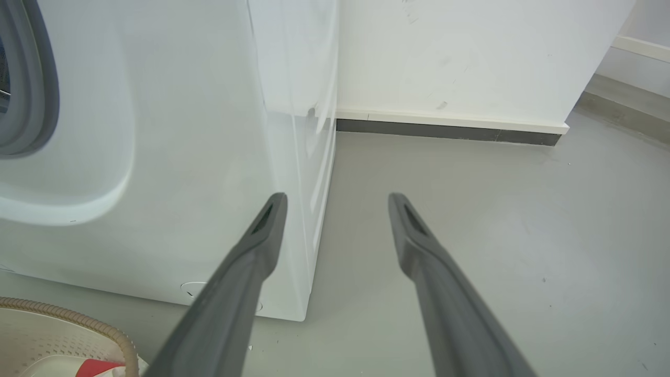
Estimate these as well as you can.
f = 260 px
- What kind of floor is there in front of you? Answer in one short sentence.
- It is a smooth, plain grey floor.
- Is point (273, 21) farther from the camera than the washing machine at (183, 157), or is it the other way around?
- The washing machine at (183, 157)
- How far away does point (511, 191) sit from the point where this was shot?
- Roughly 65.3 cm
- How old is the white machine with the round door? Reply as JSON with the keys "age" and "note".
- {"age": null, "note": "I can't tell the machine's age from the photo."}
- Tell me if point (132, 164) is nearer to the camera than 35 cm. Yes or no?
- Yes
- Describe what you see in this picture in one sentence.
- My two grey gripper fingers reach over a grey floor, with a white front-loading machine on the left, part of a light-coloured basket at the lower left, and white walls behind.
- how about the dark skirting at (445, 131), is it farther than 160 cm from the camera
Yes or no?
- No
